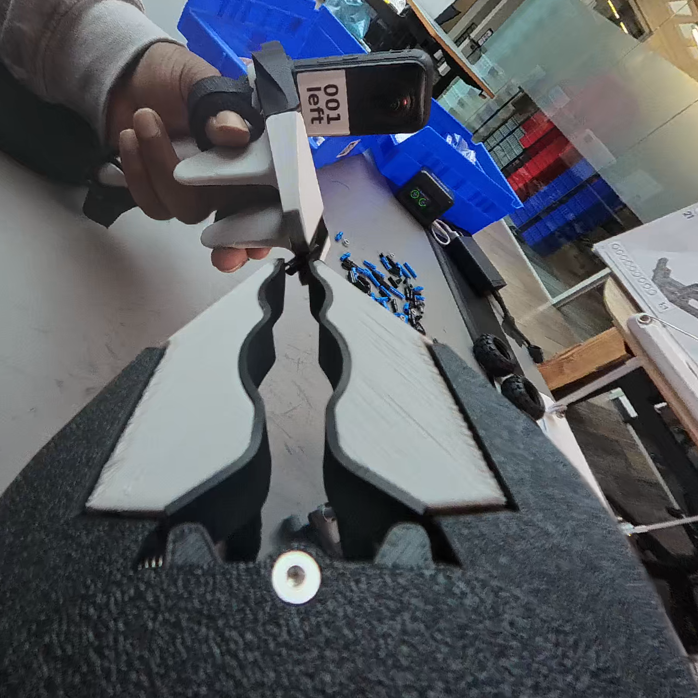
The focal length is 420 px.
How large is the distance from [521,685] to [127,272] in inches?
10.52

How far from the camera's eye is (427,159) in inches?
25.81

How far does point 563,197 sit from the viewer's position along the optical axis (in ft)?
15.256

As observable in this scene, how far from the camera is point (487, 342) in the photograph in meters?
0.540

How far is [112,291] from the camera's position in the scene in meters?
0.235

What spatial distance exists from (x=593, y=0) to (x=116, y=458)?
6.571 metres

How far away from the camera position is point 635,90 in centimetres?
413.3

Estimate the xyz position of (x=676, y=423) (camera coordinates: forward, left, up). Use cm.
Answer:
(162.0, -109.9, -23.6)

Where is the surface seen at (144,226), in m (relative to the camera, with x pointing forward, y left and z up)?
(0.276, 0.146, 0.088)

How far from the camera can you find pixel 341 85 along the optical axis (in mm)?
240

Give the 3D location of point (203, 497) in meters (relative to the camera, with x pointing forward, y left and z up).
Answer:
(0.065, 0.023, -0.023)

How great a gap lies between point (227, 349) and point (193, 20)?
47.7 cm

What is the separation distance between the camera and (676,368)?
43.0 cm

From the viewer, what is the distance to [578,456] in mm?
595

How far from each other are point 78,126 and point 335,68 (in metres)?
0.178

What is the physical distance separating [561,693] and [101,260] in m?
0.272

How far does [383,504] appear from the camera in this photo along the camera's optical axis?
0.235ft
